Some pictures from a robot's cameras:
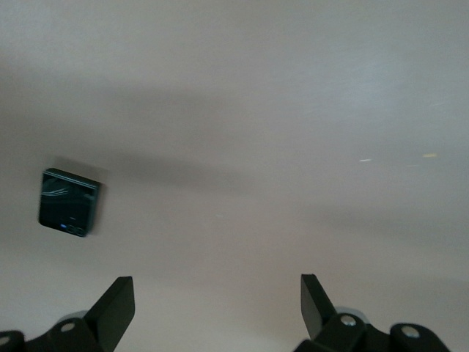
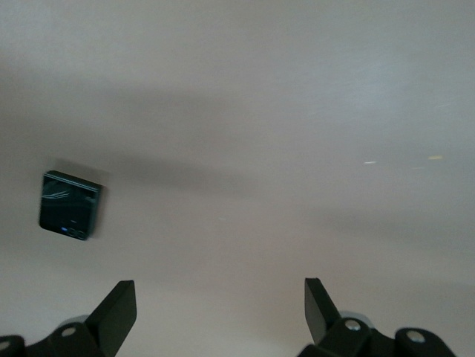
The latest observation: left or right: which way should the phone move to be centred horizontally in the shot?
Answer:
Right
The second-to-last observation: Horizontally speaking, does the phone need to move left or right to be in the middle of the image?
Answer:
Right
